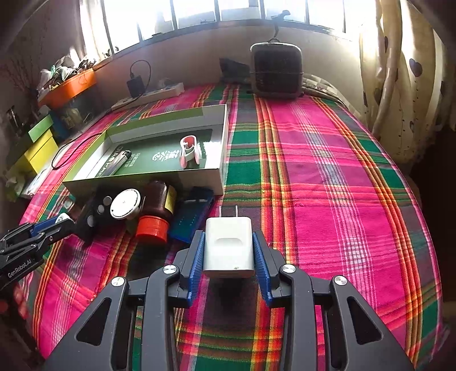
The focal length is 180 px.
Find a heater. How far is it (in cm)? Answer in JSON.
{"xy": [275, 71], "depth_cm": 29.8}
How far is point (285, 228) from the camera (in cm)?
14.2
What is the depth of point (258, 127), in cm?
25.7
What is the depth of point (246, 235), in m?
0.114
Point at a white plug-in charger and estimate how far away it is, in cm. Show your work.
Position in the image: (228, 248)
Edge pixels: (204, 242), (252, 241)
Apparent size = √((252 - 204)² + (242 - 241)²) = 48 px
Physical size ≈ 3.1 cm
Depth = focal length · physical size / apparent size = 180 · 3.1 / 48 = 11.6 cm
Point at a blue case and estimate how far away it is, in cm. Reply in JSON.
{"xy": [191, 216], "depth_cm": 14.6}
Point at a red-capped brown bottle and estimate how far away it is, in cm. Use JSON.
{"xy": [155, 211], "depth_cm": 13.5}
